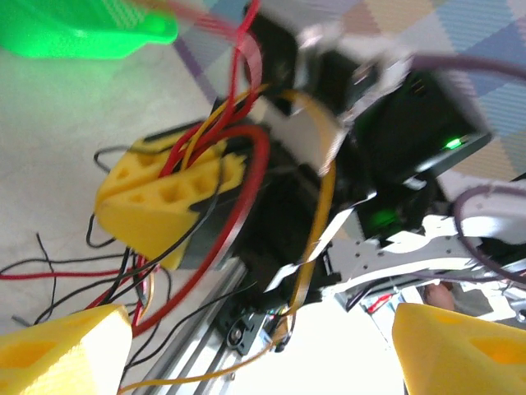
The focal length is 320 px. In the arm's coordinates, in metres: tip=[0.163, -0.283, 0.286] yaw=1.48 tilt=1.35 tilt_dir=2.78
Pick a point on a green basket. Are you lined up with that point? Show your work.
Green basket: pixel (92, 29)
Spot straight below the gripper: below the picture
Error right in the picture ≈ -0.091 m
Error up in the picture ≈ 0.324 m
Picture right, in the arm's axes = (cos(yaw), sin(yaw)) = (cos(1.48), sin(1.48)) = (0.091, 0.996)
Picture up, in the arm's axes = (-sin(yaw), cos(yaw)) = (-0.996, 0.091)
Move = error right × picture right + error up × picture up = -0.091 × (0.091, 0.996) + 0.324 × (-0.996, 0.091) = (-0.331, -0.061) m
Goal = tip + move = (0.163, -0.283) + (-0.331, -0.061) = (-0.168, -0.344) m
Distance to move = √((-0.331)² + (-0.061)²) = 0.337 m
Lined up (within 0.02 m)? 0.337 ≥ 0.02, so no
